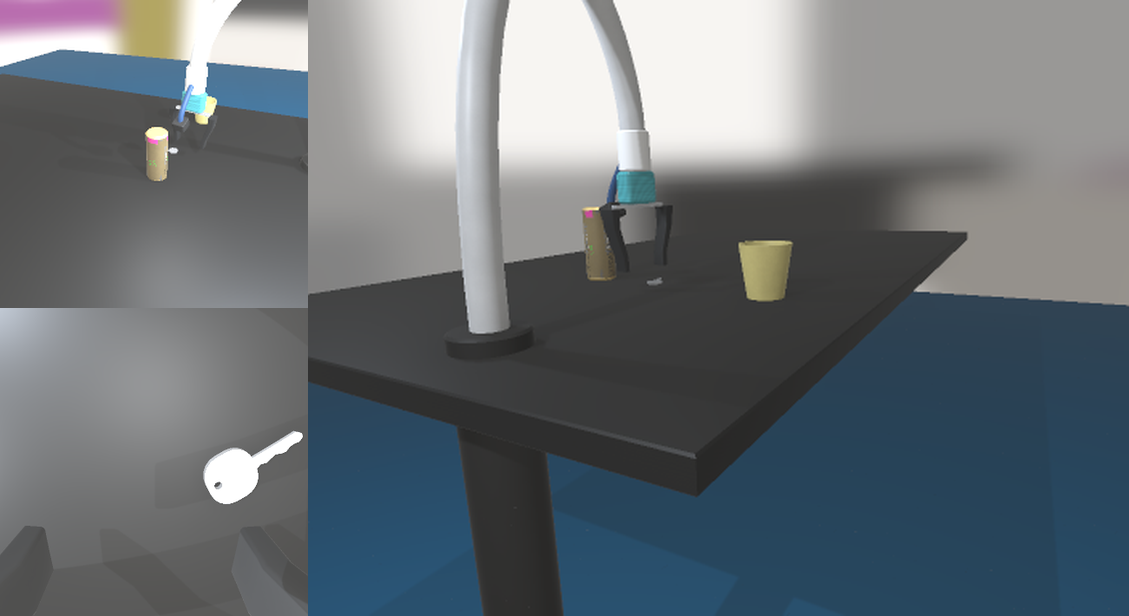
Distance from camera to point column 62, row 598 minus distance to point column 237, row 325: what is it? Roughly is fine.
The distance from the camera to point column 62, row 598 minus the distance to point column 237, row 325 comes out to 4 centimetres.
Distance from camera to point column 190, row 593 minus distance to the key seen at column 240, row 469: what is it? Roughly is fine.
The distance from the camera to point column 190, row 593 minus the distance to the key seen at column 240, row 469 comes out to 3 centimetres.
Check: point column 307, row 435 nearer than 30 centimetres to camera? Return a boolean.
True
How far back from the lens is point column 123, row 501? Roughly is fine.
The z-distance from the camera to point column 123, row 501 is 13 centimetres.
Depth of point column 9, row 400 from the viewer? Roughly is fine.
The distance from the camera to point column 9, row 400 is 11 centimetres.
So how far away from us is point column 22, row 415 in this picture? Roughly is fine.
Point column 22, row 415 appears at a camera distance of 11 centimetres.
